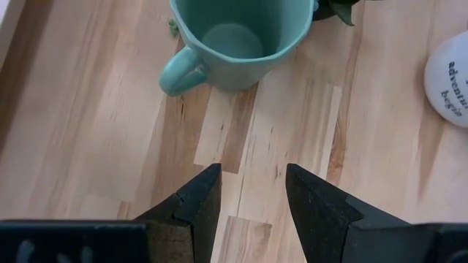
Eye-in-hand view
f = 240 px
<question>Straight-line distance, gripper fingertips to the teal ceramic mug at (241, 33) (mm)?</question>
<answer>It's 175 mm.</answer>
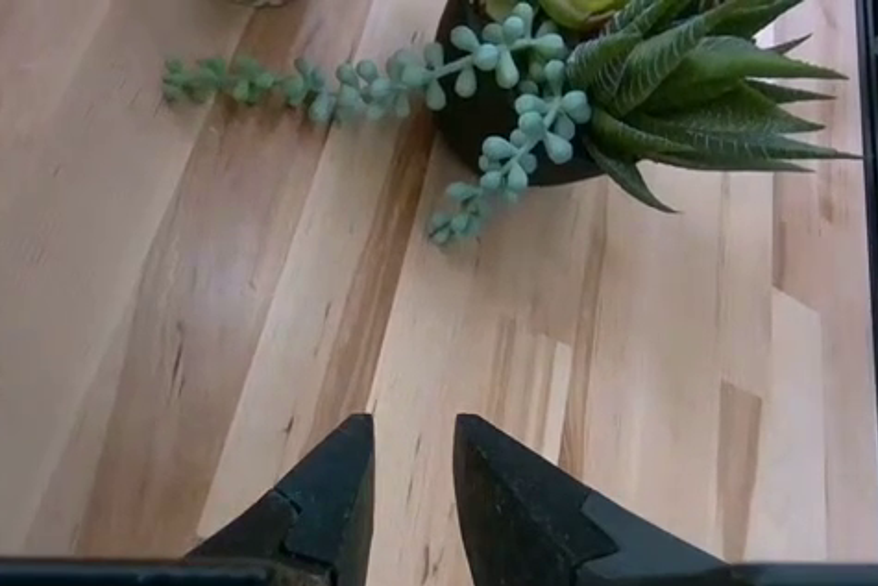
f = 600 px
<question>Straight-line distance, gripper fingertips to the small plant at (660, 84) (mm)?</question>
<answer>It's 147 mm.</answer>
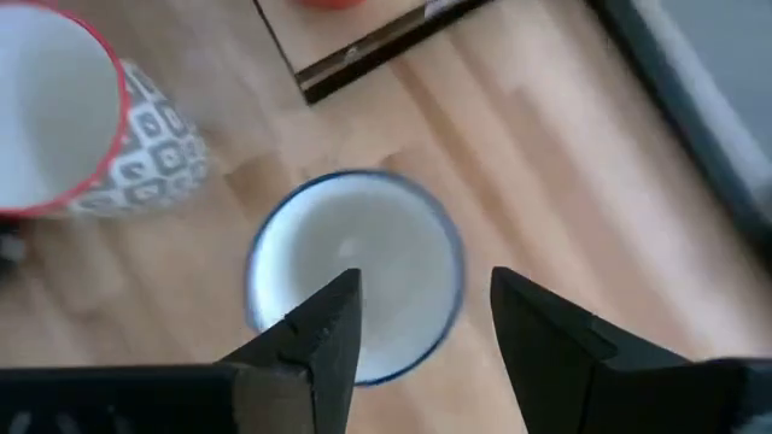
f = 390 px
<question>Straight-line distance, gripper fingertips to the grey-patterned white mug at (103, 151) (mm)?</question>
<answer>It's 140 mm.</answer>
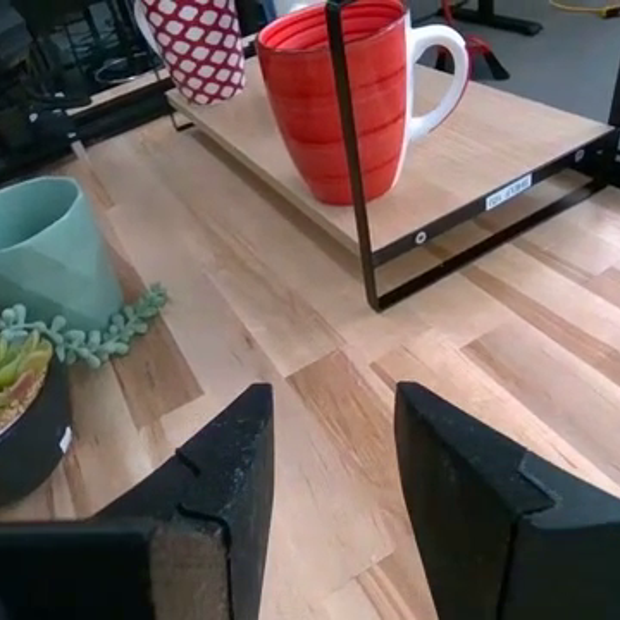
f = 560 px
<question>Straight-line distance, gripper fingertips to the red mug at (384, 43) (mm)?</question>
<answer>It's 242 mm.</answer>
